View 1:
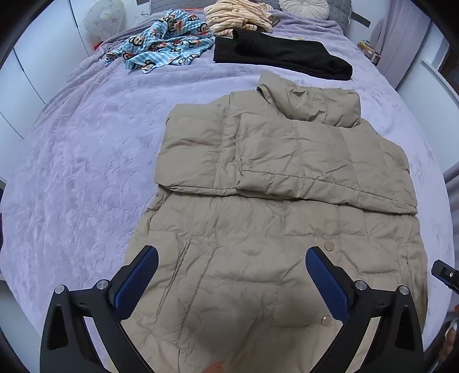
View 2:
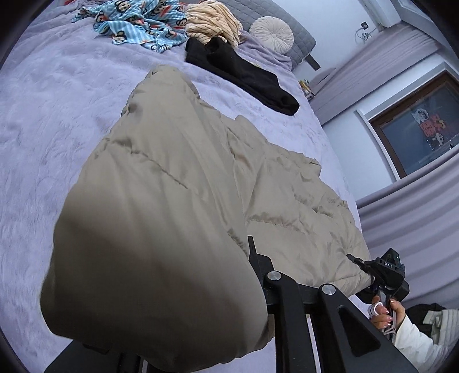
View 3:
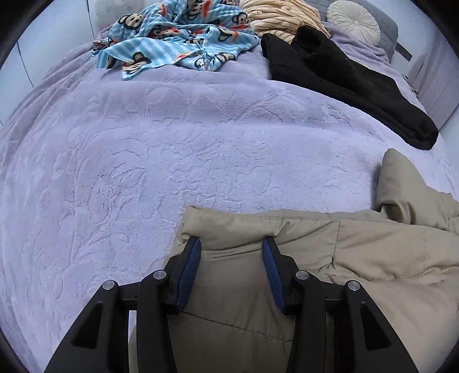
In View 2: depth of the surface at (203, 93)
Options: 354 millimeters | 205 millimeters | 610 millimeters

354 millimeters

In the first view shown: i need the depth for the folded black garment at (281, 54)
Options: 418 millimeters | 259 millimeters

418 millimeters

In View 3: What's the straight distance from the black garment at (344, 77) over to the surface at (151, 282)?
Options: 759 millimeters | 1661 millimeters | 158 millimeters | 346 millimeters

346 millimeters

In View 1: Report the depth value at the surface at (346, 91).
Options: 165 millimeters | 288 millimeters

288 millimeters

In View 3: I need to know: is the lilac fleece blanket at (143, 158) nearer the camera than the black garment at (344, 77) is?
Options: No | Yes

Yes

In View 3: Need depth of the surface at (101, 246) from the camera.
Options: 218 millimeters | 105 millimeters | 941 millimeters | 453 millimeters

105 millimeters

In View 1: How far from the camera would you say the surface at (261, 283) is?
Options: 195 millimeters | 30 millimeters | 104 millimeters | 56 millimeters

195 millimeters

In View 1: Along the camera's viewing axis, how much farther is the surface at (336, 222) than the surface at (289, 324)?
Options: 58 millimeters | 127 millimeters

58 millimeters

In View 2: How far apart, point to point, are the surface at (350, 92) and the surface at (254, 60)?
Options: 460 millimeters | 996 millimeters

996 millimeters

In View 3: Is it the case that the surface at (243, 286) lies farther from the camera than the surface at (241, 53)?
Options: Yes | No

No

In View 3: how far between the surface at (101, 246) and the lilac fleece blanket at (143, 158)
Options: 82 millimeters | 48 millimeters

82 millimeters

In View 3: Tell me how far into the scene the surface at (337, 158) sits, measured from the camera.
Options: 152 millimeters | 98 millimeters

152 millimeters

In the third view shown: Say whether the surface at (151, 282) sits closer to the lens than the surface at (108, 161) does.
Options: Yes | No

Yes

